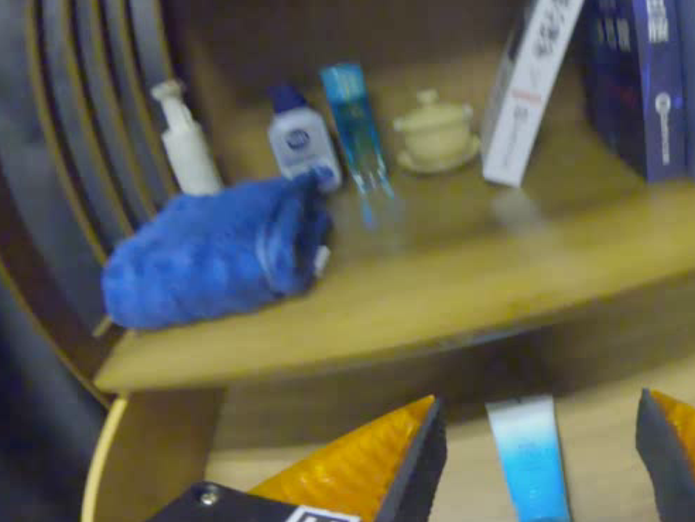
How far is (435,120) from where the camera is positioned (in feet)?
1.353

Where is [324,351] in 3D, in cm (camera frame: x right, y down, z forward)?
(-1.5, 5.6, 25.3)

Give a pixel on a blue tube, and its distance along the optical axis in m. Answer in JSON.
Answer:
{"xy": [530, 461], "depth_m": 0.240}

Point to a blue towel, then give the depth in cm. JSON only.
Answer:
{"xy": [216, 253], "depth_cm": 30.6}

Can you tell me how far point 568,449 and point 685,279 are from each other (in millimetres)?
148

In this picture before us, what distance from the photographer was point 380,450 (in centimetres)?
11.7

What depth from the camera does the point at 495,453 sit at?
0.904 feet

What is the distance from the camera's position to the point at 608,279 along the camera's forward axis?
0.218m

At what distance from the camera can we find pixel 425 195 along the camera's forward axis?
0.409 meters

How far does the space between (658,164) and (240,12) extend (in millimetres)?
485

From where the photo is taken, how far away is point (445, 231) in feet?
1.092

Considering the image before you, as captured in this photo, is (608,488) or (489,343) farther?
(489,343)

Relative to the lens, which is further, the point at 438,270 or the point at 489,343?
the point at 489,343

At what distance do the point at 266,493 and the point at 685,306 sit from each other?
1.185ft

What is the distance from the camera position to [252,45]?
48.7 cm

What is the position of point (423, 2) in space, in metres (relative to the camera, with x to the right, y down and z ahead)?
(0.056, -0.325, 0.439)

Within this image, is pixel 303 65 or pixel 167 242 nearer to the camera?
pixel 167 242

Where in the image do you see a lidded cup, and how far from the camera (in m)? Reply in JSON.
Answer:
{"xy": [435, 129], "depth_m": 0.415}

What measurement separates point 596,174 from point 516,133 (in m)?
0.080

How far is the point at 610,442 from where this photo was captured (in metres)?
0.243
